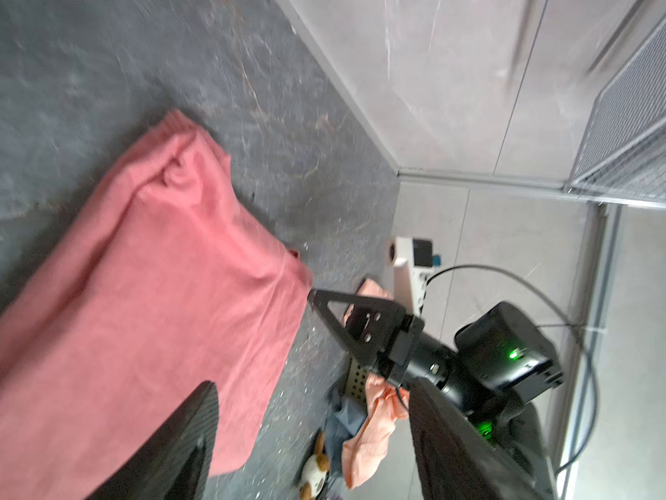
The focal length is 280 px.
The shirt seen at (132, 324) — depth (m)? 0.179 m.
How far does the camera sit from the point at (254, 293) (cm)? 26.8 cm.
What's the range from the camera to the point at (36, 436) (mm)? 145 mm.
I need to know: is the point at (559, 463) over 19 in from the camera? Yes.
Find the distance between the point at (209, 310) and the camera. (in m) 0.236 m.
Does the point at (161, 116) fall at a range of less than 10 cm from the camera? No.
